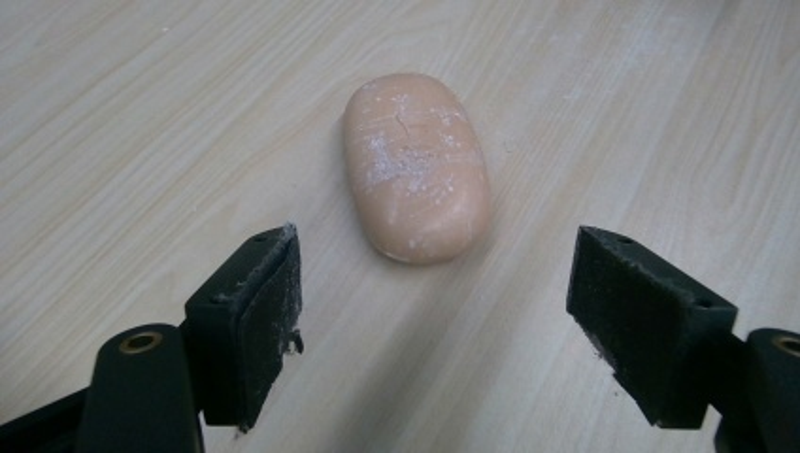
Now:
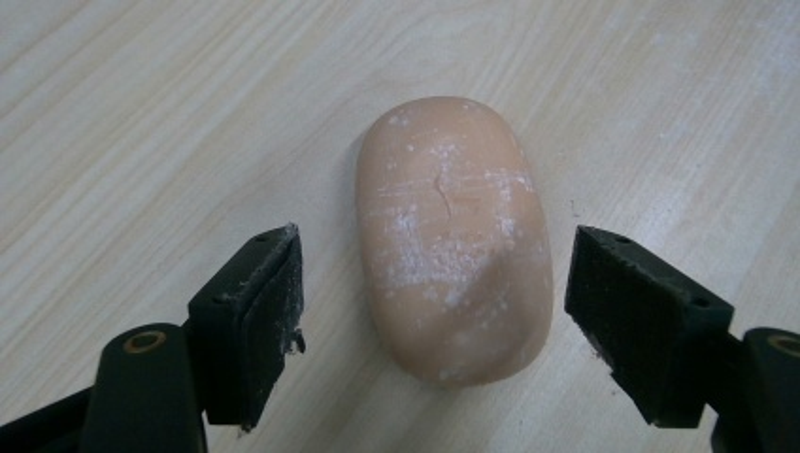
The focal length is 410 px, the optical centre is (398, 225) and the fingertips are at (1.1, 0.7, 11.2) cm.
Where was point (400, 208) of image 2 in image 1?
[373, 135]
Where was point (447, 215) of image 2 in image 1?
[406, 136]
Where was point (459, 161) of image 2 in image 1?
[412, 103]
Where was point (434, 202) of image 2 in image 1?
[397, 128]
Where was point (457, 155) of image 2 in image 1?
[410, 100]
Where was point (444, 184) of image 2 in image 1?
[402, 117]
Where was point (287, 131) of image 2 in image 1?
[291, 114]
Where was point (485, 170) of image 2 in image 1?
[431, 108]
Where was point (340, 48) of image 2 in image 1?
[328, 59]
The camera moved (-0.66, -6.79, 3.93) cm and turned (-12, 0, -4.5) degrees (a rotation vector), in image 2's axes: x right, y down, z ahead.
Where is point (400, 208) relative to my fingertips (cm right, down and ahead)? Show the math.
In image 1: (373, 135)
Lens distortion: small
Corrected for the turn = (373, 135) rotated by (12, 0, 4.5) degrees = (382, 37)
Disparity in y = 37 − 208 = -171 px
Pixels from centre = 37 − 225 = -188 px
Depth = (focal length × move down − pixels from centre × move ahead) ÷ disparity = (410 × (-6.79) − (-188) × 3.93) ÷ (-171) = (-2783.9 − (-738.84)) ÷ (-171) = -2045.06 ÷ (-171) = 12.0 cm
Right of the camera = (x − centre x) × depth ÷ focal length = (400 − 398) × 12.0 ÷ 410 = 0.1 cm
Down from the camera = (y − centre y) × depth ÷ focal length = (208 − 225) × 12.0 ÷ 410 = -0.5 cm
Offset = (right, down, depth) − fingertips = (0.1, -0.5, 12.0) − (1.1, 0.7, 11.2) = (-1.0, -1.2, 0.8) cm
Between the fingers? maybe
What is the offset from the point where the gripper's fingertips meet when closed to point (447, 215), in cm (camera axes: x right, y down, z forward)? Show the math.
In image 1: (406, 136)
Lens distortion: small
Corrected for the turn = (406, 136) rotated by (12, 0, 4.5) degrees = (418, 41)
Disparity in y = 41 − 215 = -174 px
Pixels from centre = 41 − 225 = -184 px
Depth = (focal length × move down − pixels from centre × move ahead) ÷ disparity = (410 × (-6.79) − (-184) × 3.93) ÷ (-174) = (-2783.9 − (-723.12)) ÷ (-174) = -2060.78 ÷ (-174) = 11.8 cm
Right of the camera = (x − centre x) × depth ÷ focal length = (447 − 398) × 11.8 ÷ 410 = 1.4 cm
Down from the camera = (y − centre y) × depth ÷ focal length = (215 − 225) × 11.8 ÷ 410 = -0.3 cm
Offset = (right, down, depth) − fingertips = (1.4, -0.3, 11.8) − (1.1, 0.7, 11.2) = (0.3, -1.0, 0.6) cm
Between the fingers? maybe
